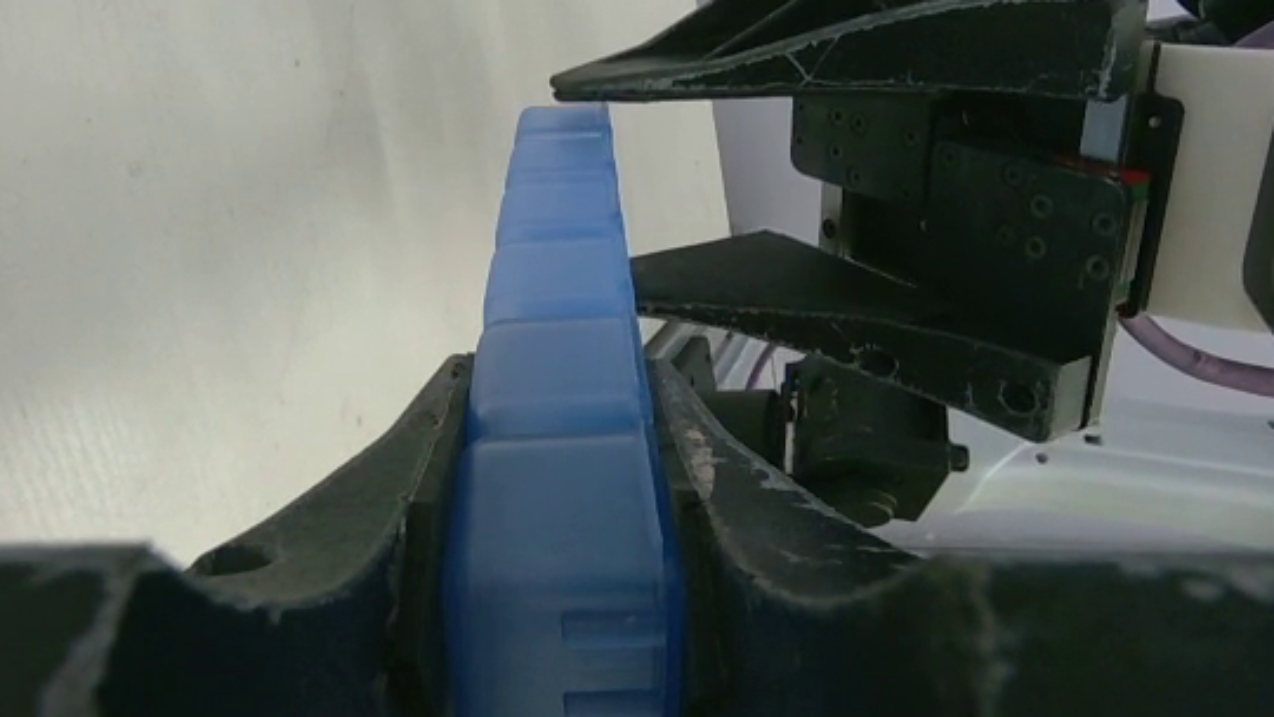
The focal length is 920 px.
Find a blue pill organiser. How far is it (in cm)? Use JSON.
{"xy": [562, 555], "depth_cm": 8.8}
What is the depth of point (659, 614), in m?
0.085
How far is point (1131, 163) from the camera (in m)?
0.195
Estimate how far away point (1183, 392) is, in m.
0.697
